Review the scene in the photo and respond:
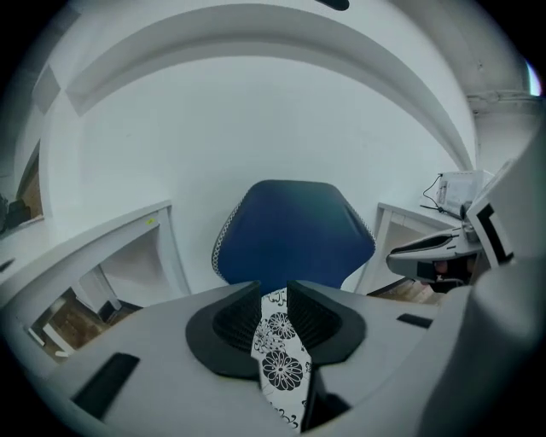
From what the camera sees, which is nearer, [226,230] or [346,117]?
[226,230]

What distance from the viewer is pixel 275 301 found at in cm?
32.3

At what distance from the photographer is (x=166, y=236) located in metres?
0.388

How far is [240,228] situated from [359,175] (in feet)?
1.741

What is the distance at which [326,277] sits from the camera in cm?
37.7

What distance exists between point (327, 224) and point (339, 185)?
0.236 metres

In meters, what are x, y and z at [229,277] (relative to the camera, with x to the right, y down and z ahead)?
(-0.111, 0.152, 0.301)

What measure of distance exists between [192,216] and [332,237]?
1.579 feet

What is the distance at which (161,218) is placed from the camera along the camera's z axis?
1.180 ft

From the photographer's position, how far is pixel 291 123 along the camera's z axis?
38.7 centimetres

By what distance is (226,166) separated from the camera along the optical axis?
402mm

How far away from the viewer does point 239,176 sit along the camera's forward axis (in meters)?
0.419

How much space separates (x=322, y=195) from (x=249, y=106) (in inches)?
15.20

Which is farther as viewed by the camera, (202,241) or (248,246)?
(202,241)

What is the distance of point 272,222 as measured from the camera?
31.9cm

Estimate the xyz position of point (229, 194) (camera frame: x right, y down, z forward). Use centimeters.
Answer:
(-15.2, -8.4, 43.3)

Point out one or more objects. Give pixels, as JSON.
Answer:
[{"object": "fabric", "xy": [279, 359]}]

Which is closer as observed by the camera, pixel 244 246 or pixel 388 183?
pixel 244 246
